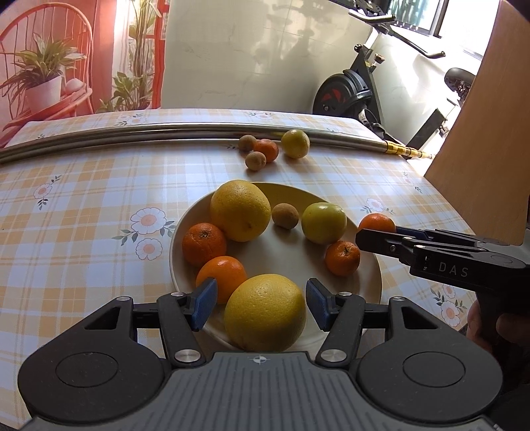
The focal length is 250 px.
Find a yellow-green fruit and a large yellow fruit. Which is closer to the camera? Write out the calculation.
Yellow-green fruit: at (295, 141), depth ≈ 36.1 cm
Large yellow fruit: at (265, 310), depth ≈ 13.9 cm
Comparison: 13.9 < 36.1
Answer: large yellow fruit
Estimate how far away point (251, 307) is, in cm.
14.2
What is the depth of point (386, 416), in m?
0.04
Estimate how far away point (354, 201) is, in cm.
33.9
